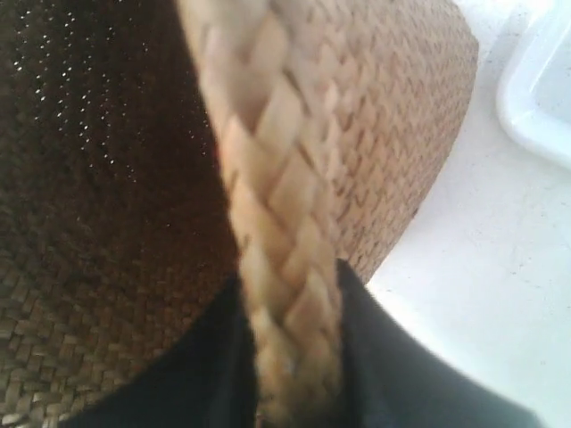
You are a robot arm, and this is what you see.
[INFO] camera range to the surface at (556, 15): 0.228 m
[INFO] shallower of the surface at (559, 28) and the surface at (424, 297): the surface at (559, 28)
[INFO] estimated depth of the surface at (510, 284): 0.272 m
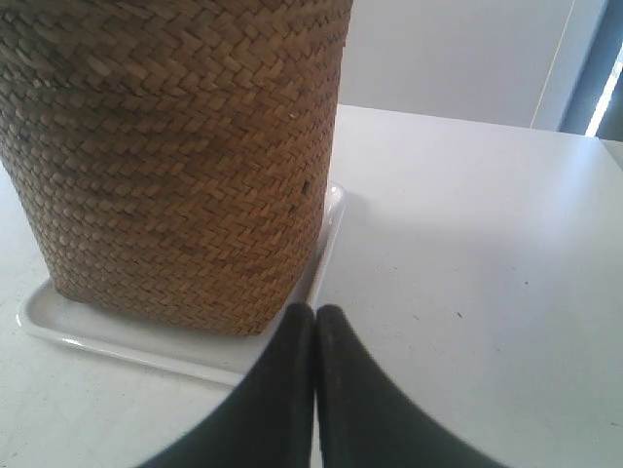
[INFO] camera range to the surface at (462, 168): 0.574 m
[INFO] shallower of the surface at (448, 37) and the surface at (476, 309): the surface at (476, 309)
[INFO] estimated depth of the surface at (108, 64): 0.204 m
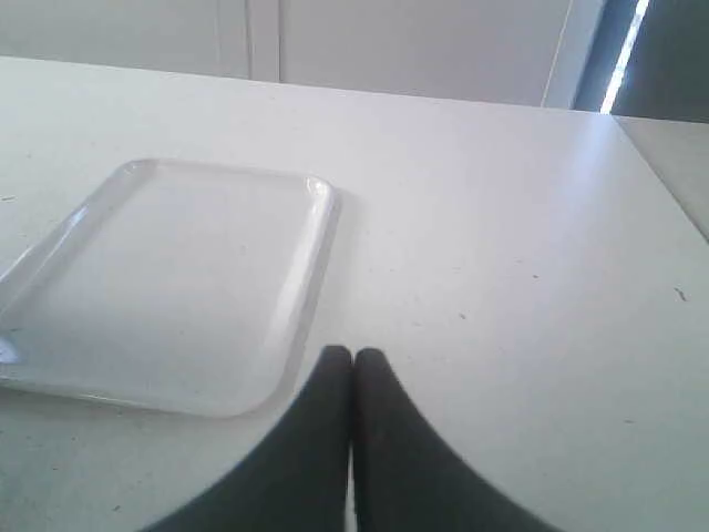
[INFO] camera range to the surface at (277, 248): 0.425 m
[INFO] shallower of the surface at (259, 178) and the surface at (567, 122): the surface at (259, 178)
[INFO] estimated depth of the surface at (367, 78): 0.760 m
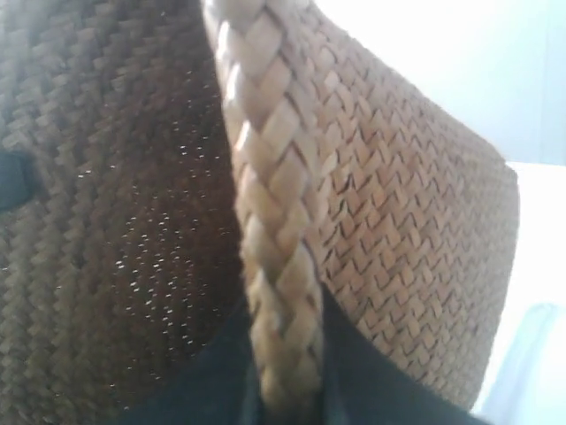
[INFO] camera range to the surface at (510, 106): 0.675 m
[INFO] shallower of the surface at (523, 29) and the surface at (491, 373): the surface at (491, 373)
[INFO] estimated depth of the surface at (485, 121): 0.707 m
